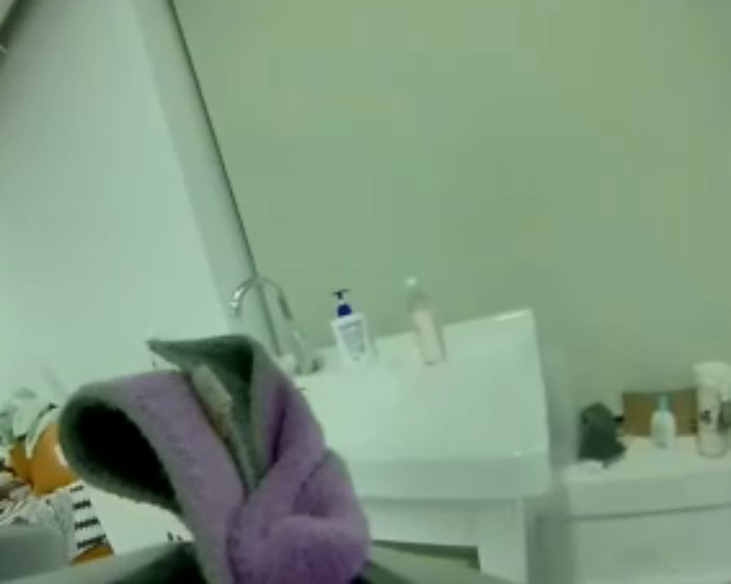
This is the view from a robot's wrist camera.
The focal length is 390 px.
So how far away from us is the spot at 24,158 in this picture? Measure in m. 1.338 metres
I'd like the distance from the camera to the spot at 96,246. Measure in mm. 1213 millimetres
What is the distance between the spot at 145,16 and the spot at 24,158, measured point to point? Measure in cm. 94.4 centimetres
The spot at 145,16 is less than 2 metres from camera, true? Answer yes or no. Yes
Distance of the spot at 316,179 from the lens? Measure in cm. 107.8 centimetres
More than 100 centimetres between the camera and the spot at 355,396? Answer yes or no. No
